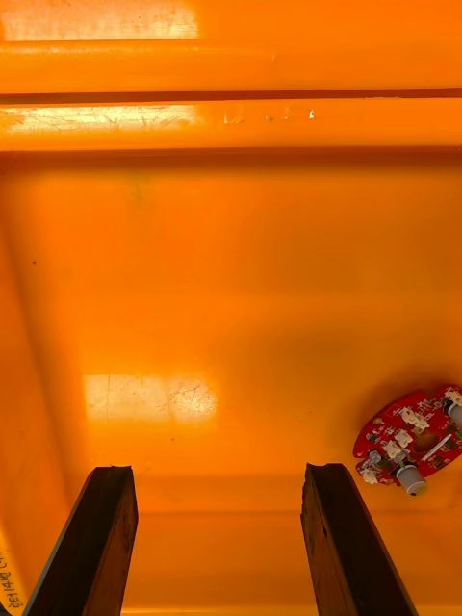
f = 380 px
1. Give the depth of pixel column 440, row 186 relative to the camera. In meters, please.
0.201 m.
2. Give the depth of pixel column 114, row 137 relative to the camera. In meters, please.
0.134 m.
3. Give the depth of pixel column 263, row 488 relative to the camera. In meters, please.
0.287 m.
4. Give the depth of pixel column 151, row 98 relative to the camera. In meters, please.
0.129 m.
